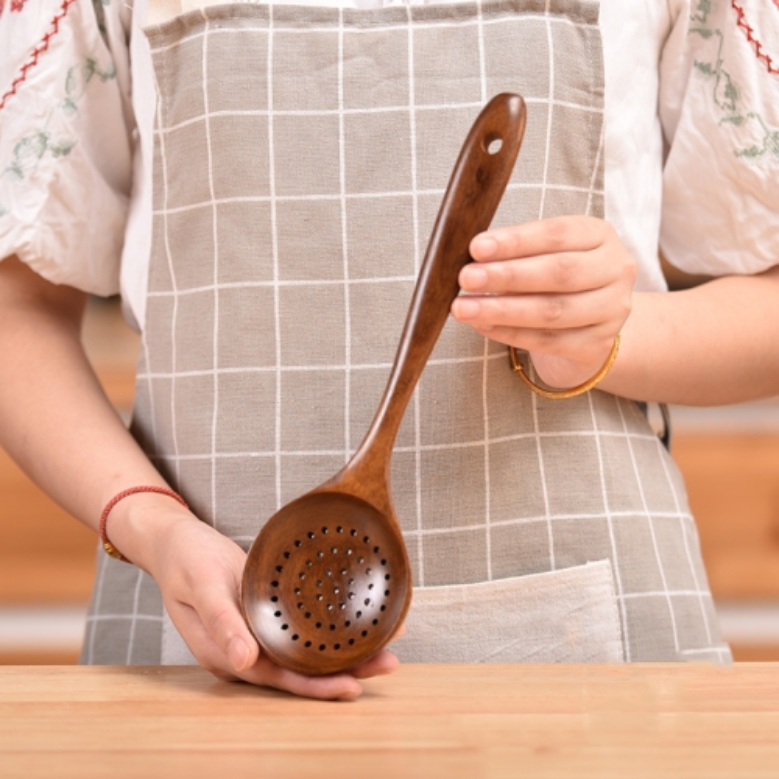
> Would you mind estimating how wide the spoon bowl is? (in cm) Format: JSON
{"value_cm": 9.6}
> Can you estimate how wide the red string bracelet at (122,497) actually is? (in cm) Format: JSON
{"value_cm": 5.2}
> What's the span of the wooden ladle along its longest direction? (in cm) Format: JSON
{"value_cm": 32.1}
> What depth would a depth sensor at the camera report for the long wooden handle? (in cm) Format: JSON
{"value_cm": 86.3}
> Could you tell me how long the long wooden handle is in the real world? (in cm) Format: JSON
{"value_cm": 21.4}
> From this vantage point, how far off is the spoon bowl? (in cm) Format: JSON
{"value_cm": 86.3}
